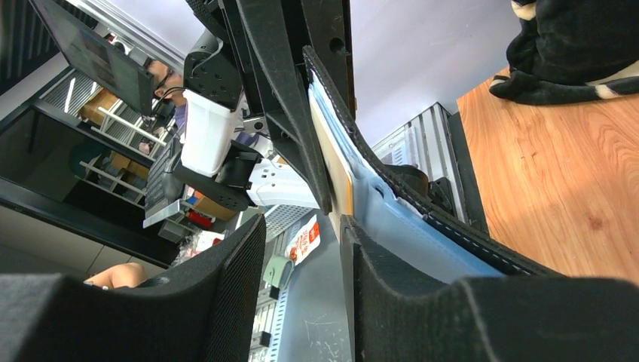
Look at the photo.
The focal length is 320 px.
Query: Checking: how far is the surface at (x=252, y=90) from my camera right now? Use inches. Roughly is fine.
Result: 8 in.
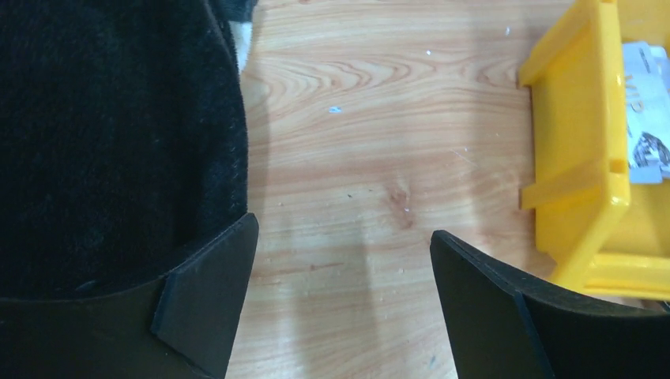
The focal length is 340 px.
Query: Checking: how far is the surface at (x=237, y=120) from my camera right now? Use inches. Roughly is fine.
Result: 7 in.
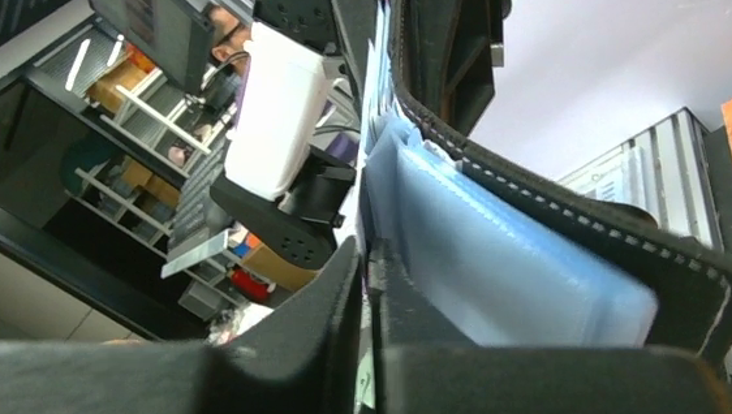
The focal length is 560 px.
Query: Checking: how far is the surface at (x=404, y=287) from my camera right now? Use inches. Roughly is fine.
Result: 4 in.
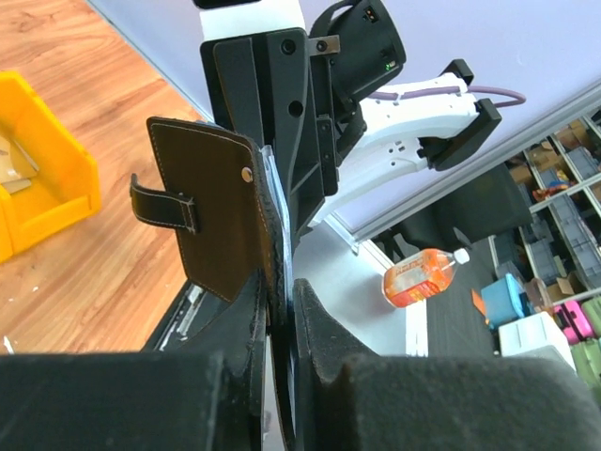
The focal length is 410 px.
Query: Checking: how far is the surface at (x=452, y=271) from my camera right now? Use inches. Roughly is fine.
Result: 36 in.
